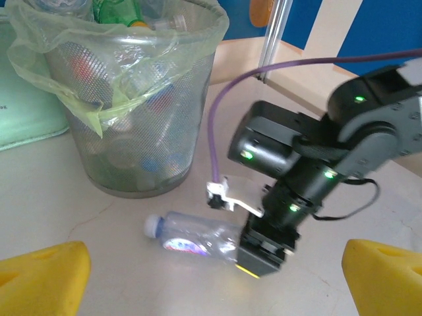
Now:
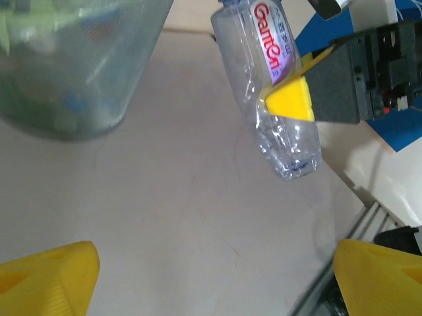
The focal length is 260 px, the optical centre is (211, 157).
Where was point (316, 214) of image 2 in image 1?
[412, 228]
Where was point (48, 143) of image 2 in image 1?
[135, 202]
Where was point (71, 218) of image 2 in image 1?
[162, 263]
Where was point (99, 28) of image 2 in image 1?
[160, 101]
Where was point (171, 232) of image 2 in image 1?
hidden
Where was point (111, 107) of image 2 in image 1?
[179, 161]
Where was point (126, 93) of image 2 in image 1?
[189, 146]
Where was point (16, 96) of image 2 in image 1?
[108, 168]
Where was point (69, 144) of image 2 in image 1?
[151, 199]
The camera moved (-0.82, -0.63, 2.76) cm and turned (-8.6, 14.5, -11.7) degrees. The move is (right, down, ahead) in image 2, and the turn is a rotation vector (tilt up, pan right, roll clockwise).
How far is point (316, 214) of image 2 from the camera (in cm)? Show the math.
Match in image 1: (412, 228)
Lens distortion: small
With the camera's turn undone = (412, 228) rotated by (8.6, -14.5, 11.7) degrees = (307, 208)
Parallax in x = 307 − 316 = -9 px, too small to triangulate
Estimated depth ≈ 55.5 cm
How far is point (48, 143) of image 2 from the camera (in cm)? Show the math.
Match in image 1: (135, 202)
Lens distortion: small
With the camera's turn undone = (135, 202) rotated by (8.6, -14.5, 11.7) degrees = (53, 140)
Parallax in x = 53 − 48 = 5 px, too small to triangulate
Estimated depth ≈ 37.2 cm
